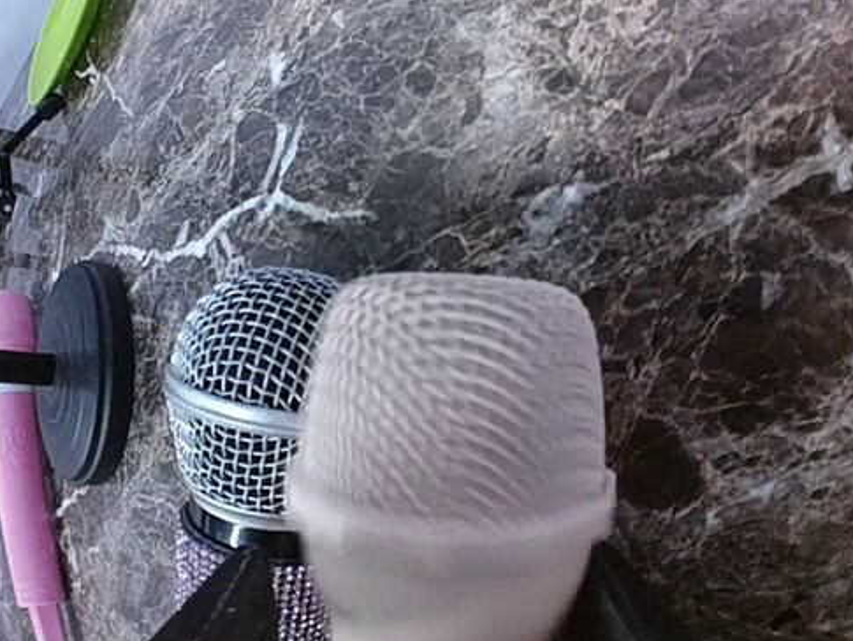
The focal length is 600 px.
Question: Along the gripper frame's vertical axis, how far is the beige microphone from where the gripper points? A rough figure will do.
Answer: Up: 30 mm.

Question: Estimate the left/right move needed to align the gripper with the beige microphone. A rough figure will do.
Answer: Right: 4 mm.

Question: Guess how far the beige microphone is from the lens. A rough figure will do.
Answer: 74 mm.

